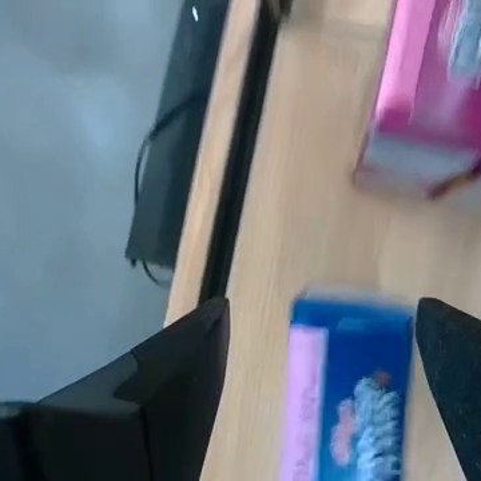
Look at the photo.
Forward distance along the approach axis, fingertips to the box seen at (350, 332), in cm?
1.9 cm.

